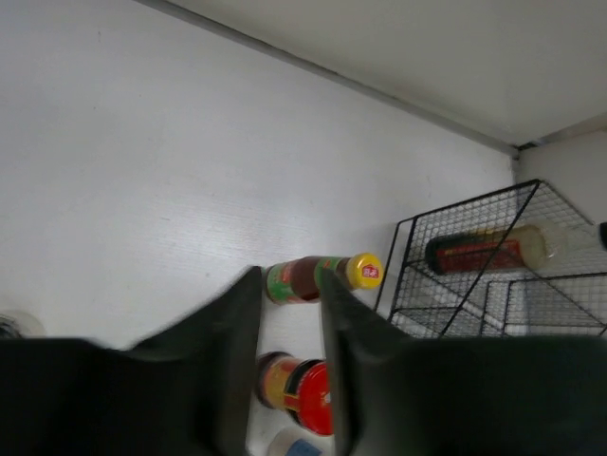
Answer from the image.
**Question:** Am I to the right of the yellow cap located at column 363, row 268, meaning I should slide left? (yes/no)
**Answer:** No

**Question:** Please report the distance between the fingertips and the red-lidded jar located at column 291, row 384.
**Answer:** Roughly 0.240 metres

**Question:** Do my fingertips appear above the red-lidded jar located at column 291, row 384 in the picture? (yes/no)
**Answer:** Yes

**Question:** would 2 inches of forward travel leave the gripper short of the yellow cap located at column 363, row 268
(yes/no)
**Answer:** Yes

